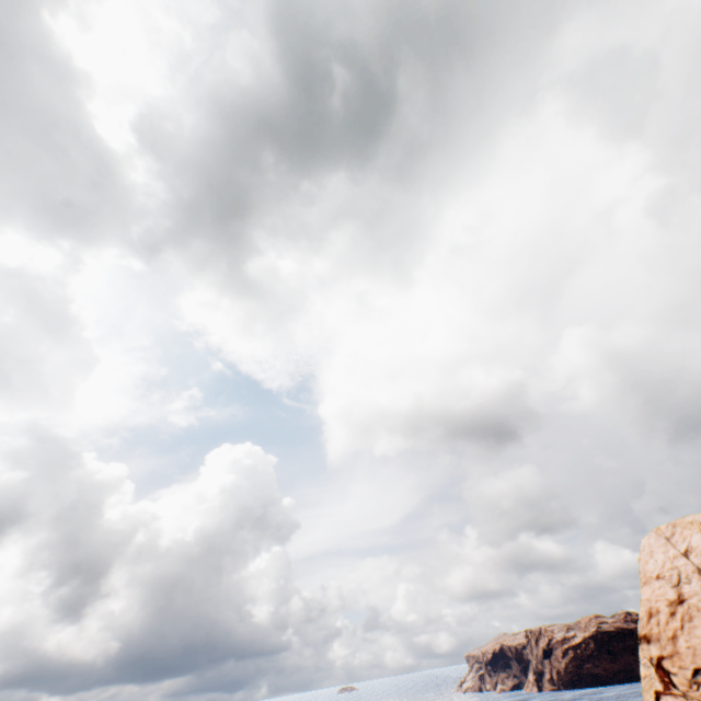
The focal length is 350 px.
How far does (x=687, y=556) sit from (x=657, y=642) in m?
16.8

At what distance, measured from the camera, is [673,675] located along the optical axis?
61750mm

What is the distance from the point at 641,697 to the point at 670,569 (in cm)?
3637

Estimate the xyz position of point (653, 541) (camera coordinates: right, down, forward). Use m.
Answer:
(65.45, 41.31, 75.75)

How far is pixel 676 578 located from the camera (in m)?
68.4

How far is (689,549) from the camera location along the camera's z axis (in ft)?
225

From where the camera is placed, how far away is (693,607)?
64.0 m

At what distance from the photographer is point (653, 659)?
2539 inches

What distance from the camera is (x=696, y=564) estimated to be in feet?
218

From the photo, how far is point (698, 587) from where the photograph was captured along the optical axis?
64.8 metres

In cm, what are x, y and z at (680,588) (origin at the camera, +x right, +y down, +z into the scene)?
(6324, 4562, 6712)

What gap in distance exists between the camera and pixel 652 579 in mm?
71875

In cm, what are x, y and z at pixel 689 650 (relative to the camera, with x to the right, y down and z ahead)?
(5969, 5275, 6172)

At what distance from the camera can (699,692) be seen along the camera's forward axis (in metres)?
57.9
